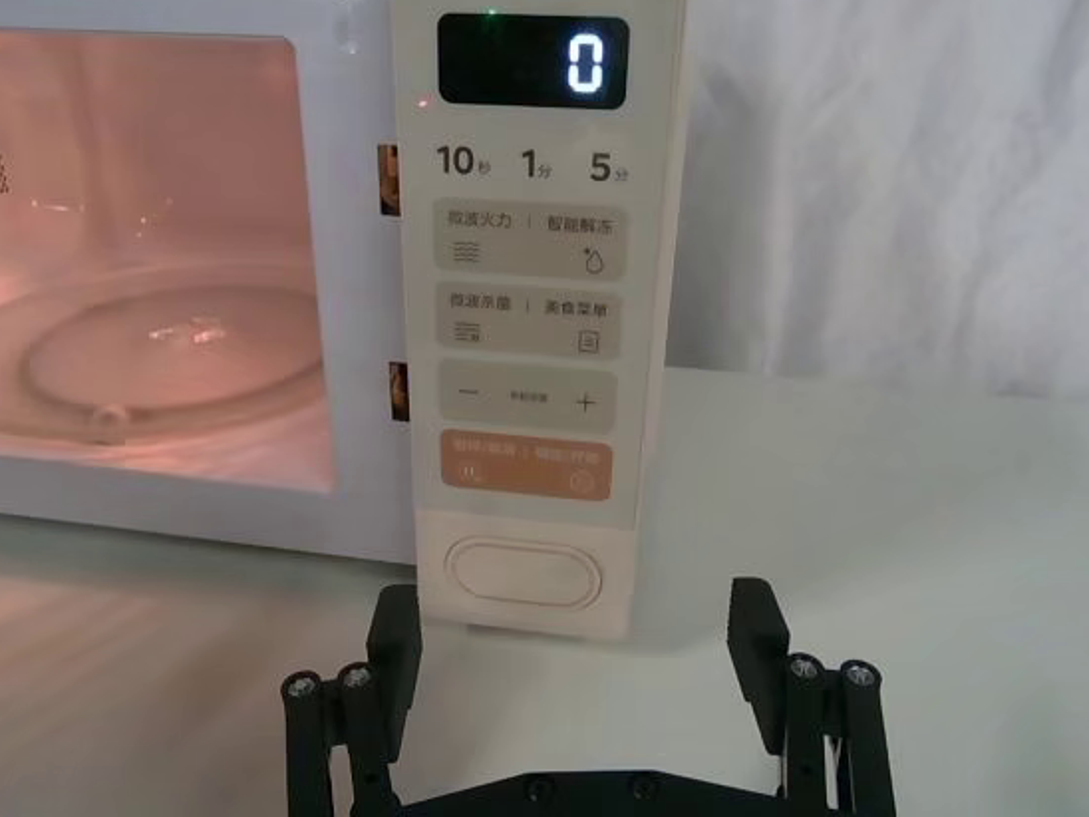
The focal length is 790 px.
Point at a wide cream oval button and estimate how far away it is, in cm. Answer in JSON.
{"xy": [501, 569], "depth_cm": 28.6}
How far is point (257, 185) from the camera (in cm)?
55.6
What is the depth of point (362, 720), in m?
0.144
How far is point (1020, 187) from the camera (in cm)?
54.8
